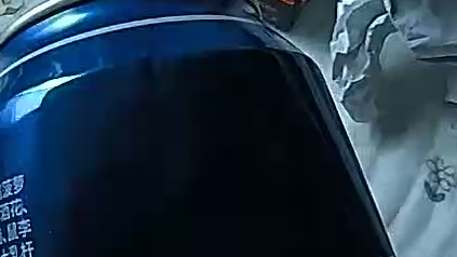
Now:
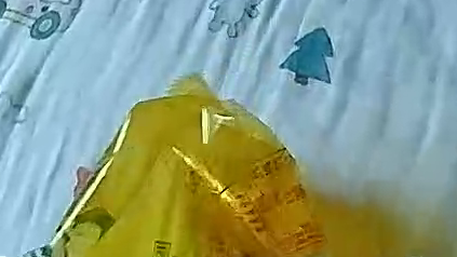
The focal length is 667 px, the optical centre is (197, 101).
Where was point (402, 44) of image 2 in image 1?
out of view
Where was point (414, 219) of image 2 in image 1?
out of view
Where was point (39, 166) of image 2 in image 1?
out of view
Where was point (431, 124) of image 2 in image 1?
out of view
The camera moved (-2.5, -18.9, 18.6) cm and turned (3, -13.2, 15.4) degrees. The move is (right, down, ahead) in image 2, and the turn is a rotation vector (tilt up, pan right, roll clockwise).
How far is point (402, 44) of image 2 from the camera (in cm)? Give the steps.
Match in image 1: out of view, so can't triangulate
Depth by eye: about 17.9 cm
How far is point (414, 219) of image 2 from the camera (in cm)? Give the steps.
Match in image 1: out of view, so can't triangulate
Depth by eye: about 15.4 cm
